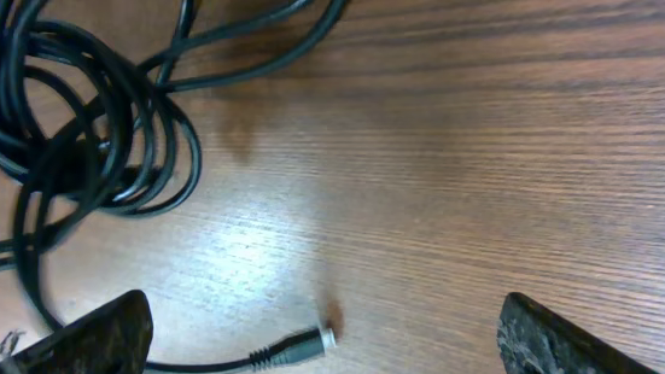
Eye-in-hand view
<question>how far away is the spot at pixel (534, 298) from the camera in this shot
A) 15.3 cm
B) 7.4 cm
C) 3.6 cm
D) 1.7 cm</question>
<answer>A</answer>
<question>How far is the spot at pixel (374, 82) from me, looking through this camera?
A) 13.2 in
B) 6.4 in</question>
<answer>B</answer>
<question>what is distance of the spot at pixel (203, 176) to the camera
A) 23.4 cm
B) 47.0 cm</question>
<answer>A</answer>
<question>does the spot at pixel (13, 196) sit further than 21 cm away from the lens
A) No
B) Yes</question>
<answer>B</answer>
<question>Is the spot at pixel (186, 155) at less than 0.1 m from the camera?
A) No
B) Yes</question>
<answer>A</answer>
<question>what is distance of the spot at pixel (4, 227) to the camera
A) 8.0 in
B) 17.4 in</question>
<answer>B</answer>
